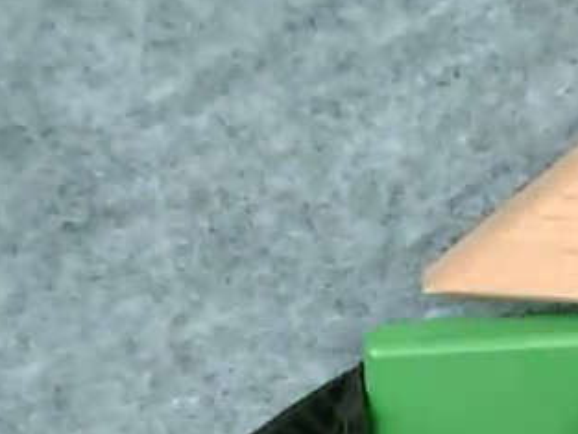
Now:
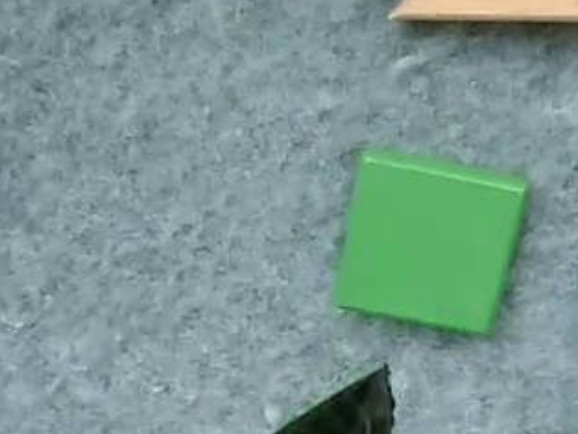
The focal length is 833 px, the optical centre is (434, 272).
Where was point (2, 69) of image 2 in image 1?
out of view
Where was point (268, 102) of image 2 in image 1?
[237, 366]
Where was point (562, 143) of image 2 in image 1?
out of view
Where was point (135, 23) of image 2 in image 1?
[40, 252]
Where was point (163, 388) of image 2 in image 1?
out of view
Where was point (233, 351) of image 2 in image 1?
out of view
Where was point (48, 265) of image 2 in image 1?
out of view
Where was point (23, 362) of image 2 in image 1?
out of view
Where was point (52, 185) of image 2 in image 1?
out of view
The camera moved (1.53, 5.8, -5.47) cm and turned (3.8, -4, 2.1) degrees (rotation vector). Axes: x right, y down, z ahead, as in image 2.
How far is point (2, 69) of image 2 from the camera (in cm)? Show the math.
Same point in image 1: out of view, so can't triangulate
Depth by eye: about 17.7 cm
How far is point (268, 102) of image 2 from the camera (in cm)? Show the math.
Same point in image 1: (237, 366)
Lens distortion: small
With the camera's turn undone = (237, 366) rotated by (-3.8, 4, -2.1) degrees = (300, 427)
Shift in y = 427 - 102 = 325 px
Pixels from centre = 427 - 272 = 155 px
Depth = (focal length * move down - pixels from centre * move ahead) / shift = (833 * 5.8 - 155 * (-5.47)) / 325 = (4831.4 - (-847.85)) / 325 = 5679.25 / 325 = 17.5 cm
